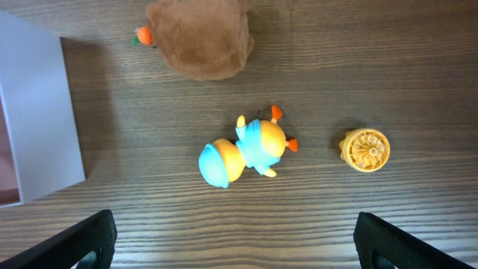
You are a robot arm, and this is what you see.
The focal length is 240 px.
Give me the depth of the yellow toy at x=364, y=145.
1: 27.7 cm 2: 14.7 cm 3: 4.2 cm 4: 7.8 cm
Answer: 1
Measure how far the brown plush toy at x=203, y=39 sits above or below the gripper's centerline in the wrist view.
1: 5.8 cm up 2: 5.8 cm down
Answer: 1
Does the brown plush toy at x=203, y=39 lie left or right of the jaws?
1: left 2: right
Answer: 1
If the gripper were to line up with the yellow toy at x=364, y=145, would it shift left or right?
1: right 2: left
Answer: 1
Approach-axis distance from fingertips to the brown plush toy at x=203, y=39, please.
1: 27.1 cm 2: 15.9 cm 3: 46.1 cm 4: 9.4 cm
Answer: 2
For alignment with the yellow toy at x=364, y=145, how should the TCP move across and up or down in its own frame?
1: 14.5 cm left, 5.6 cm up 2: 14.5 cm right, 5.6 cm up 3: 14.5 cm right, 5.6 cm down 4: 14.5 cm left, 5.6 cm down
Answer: 3
